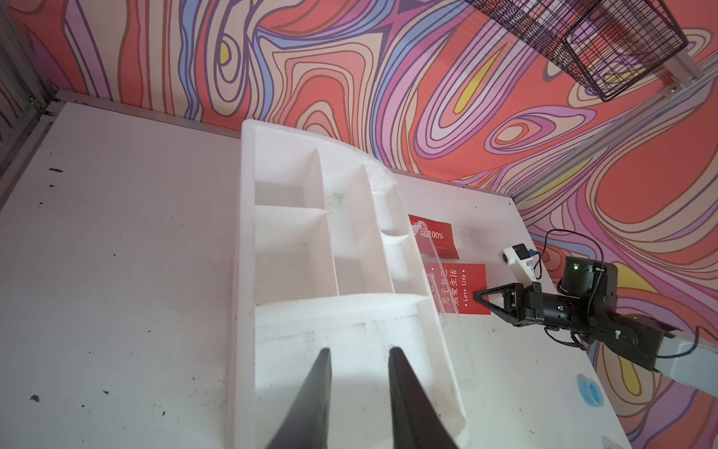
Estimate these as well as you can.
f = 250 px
Prompt: Need depth of the white organizer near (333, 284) from the camera. Report lengths in cm. A rough figure will do. Use a full sentence.
Response: The white organizer is at a depth of 18 centimeters.

Prompt: how far left-right is the white organizer relative to the hand
Report lengths in cm. A rough figure will do. Use a full sentence.
Response: The lateral offset of the white organizer from the gripper fingertips is 2 centimeters left.

